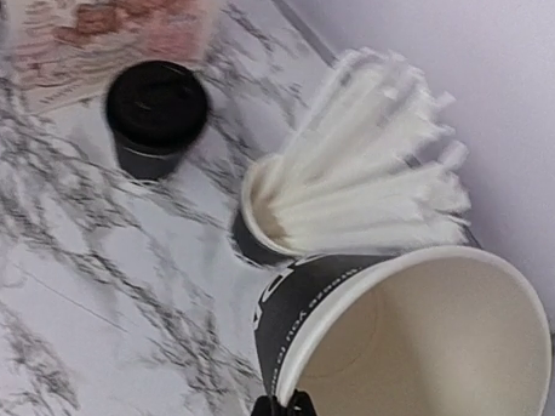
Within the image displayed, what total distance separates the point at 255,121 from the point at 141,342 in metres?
0.277

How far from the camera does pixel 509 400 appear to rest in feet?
0.365

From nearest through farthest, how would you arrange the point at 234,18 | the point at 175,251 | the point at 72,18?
the point at 72,18 → the point at 175,251 → the point at 234,18

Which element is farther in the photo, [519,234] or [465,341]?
[519,234]

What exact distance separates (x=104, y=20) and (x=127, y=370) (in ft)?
1.027

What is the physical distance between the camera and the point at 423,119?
259mm

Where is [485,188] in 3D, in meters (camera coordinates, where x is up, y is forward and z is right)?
(0.025, 0.518, 0.281)

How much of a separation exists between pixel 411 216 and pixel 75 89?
1.149 feet

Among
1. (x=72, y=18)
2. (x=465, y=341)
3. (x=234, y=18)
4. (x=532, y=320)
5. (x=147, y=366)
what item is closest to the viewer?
(x=532, y=320)

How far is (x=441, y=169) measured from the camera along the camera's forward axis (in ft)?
0.837

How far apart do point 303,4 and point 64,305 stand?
52.3cm

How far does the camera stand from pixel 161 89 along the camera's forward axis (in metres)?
0.319

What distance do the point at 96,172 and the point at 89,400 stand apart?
8.69 inches

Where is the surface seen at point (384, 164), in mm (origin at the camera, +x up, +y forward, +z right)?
(29, 270, 71)

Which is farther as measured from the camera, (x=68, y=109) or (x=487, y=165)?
(x=487, y=165)

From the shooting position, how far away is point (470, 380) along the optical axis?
128 millimetres

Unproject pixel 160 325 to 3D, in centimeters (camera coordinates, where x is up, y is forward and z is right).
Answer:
(-10.9, 36.7, -10.8)

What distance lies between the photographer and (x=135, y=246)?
0.384 meters

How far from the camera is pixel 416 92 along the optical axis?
0.267 meters

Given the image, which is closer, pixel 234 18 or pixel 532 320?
pixel 532 320

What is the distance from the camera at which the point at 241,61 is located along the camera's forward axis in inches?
20.23

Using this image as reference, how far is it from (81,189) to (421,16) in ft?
1.440

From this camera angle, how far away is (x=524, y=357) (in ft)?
0.356
